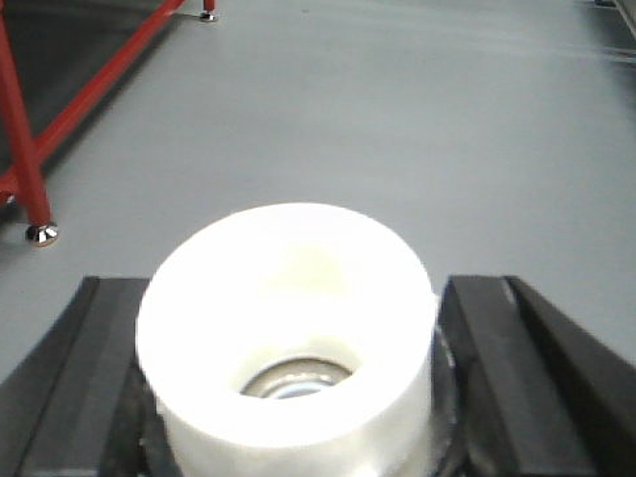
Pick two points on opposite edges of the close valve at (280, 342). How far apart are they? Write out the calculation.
Real size ≈ 4.6 cm
Opposite edges: (136, 342), (431, 342)
Apparent size = 431 - 136 = 295 px
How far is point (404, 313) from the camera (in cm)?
10.6
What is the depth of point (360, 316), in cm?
11.3
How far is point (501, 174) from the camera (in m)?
1.91
